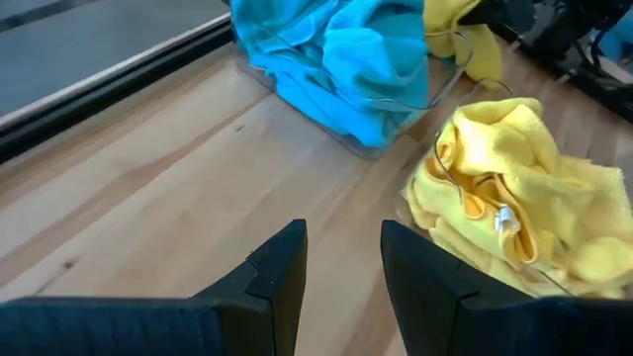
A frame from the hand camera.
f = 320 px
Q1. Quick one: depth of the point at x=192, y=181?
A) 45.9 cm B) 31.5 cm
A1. B

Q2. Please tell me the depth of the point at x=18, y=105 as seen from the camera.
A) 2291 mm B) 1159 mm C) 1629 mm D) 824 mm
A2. B

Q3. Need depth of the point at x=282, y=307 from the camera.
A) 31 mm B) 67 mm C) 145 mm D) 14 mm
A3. B

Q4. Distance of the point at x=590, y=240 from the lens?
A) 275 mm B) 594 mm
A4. A

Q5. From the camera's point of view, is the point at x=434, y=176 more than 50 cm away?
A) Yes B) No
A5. B

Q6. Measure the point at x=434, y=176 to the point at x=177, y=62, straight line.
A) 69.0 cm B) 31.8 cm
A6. B

